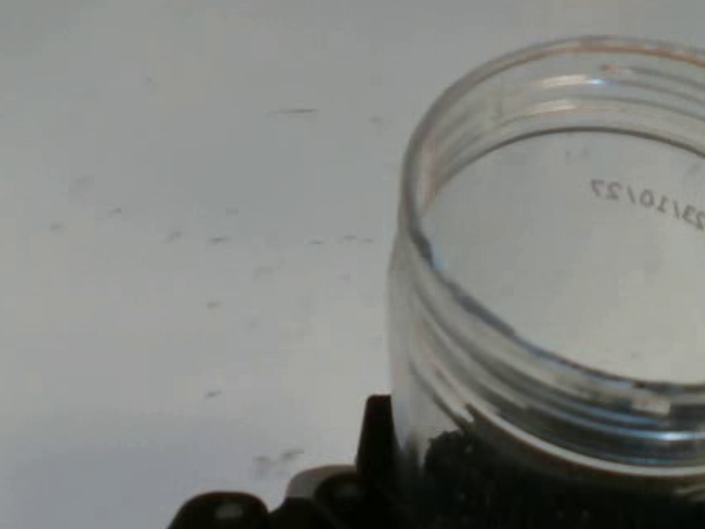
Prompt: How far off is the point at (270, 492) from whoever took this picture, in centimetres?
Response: 43.9 cm

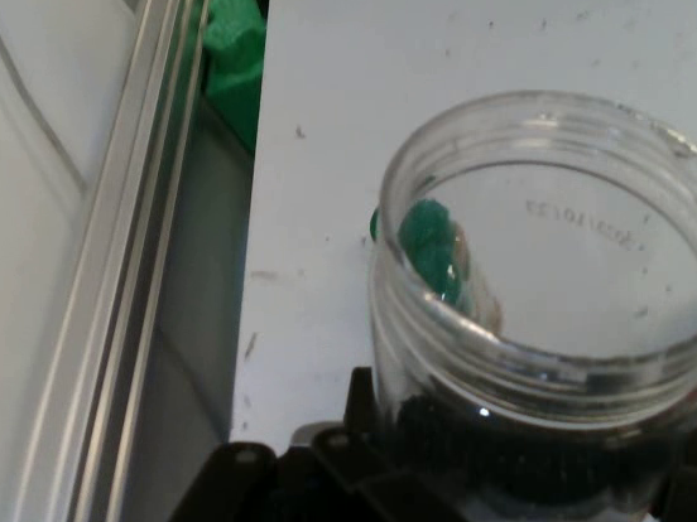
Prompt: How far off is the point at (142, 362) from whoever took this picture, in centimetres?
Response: 58.1 cm

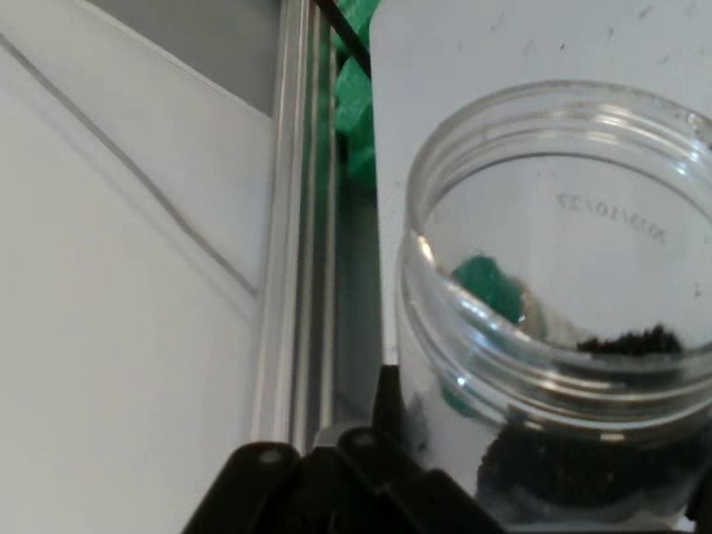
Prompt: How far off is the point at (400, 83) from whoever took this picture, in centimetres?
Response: 71.3 cm

